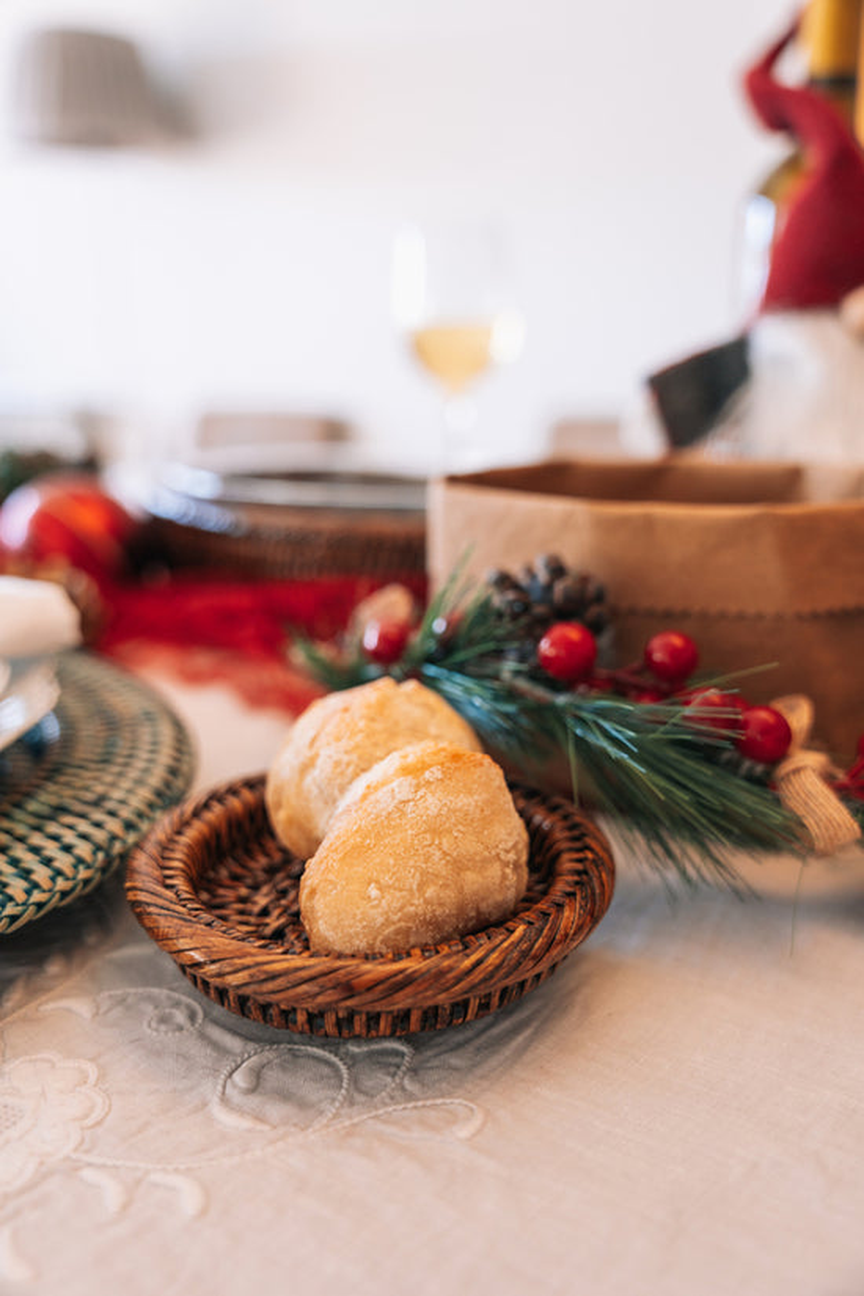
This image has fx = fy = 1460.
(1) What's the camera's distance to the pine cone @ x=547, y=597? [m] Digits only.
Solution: 0.575
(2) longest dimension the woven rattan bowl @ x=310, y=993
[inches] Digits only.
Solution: 5.3
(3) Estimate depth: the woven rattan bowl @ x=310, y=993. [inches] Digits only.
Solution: 16.2
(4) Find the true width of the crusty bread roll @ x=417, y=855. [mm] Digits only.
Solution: 76
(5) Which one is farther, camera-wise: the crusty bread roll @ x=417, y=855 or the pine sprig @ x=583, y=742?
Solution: pine sprig
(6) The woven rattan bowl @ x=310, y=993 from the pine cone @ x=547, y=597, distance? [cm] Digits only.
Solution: 21.6
